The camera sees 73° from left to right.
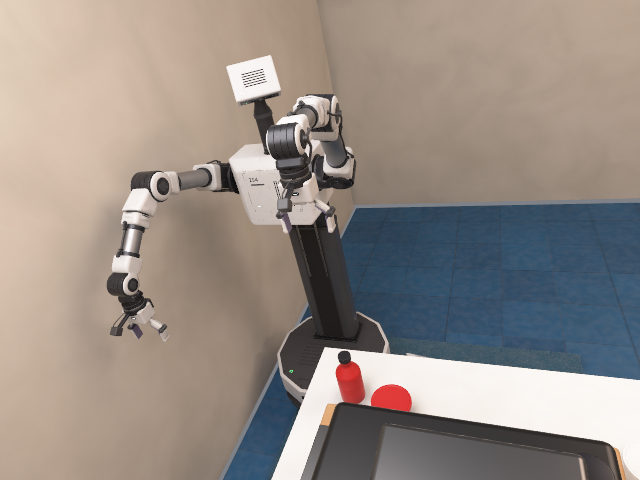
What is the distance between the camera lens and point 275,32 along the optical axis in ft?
8.19

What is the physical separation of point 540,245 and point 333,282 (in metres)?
1.74

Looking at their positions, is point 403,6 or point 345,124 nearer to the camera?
point 403,6

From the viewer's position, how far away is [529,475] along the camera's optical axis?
0.62m

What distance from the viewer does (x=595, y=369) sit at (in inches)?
82.56

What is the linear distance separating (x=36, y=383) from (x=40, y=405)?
0.07 metres

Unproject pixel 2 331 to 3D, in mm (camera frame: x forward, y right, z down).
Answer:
(1114, -811, 234)

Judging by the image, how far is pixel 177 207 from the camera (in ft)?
5.68

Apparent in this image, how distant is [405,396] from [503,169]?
2655 mm

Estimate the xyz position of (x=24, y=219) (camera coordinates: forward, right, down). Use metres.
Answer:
(1.164, -0.789, -0.055)

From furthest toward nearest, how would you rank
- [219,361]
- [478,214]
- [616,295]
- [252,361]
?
[478,214] > [616,295] > [252,361] > [219,361]

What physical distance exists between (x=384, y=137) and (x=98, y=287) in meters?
2.67

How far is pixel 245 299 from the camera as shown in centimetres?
221.5

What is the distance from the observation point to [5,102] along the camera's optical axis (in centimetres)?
111.6

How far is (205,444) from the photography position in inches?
75.30

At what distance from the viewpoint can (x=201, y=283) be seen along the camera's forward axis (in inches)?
73.91

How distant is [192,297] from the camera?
71.71 inches

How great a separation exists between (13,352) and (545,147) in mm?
3354

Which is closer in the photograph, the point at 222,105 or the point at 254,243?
the point at 222,105

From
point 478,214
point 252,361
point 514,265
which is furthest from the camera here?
point 478,214

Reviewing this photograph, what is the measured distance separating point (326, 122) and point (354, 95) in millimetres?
2503

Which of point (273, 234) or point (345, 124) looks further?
point (345, 124)

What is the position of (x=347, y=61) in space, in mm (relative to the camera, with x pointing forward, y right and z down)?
(3301, 208, -1351)
